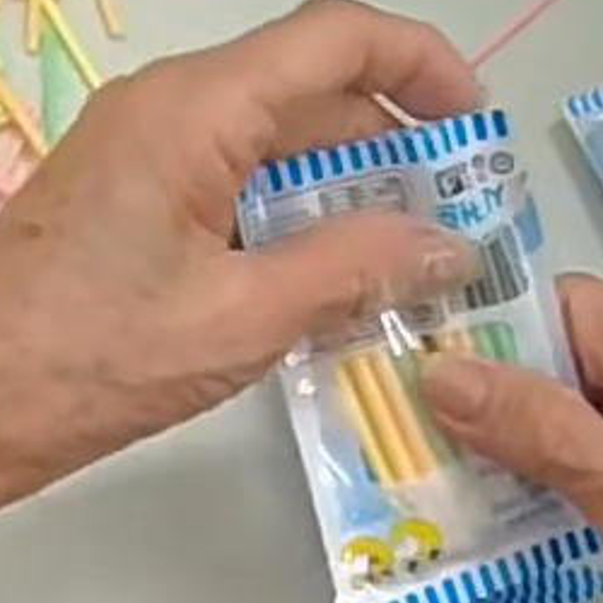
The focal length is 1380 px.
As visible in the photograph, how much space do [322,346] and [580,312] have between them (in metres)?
0.057

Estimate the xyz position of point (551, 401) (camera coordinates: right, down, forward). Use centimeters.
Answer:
(5.2, 2.1, 28.4)

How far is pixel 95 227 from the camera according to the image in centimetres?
24.3

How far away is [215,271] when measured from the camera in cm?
25.4

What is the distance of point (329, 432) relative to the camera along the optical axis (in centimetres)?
29.8

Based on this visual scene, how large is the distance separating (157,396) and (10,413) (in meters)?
0.026

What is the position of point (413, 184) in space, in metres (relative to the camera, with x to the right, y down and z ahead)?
(0.024, -0.025, 0.287)

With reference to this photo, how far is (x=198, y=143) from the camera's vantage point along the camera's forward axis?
249 mm

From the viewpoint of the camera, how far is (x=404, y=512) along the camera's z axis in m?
0.302

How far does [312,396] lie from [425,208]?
47 millimetres

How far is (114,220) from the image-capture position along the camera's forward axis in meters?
0.244

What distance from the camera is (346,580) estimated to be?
0.301 metres

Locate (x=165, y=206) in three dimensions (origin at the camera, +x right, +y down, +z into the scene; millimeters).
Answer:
(-24, -17, 247)

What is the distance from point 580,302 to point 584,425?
0.099 ft

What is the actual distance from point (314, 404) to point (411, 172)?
0.054 meters

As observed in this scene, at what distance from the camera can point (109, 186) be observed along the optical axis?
0.244m

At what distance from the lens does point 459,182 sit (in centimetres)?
28.8
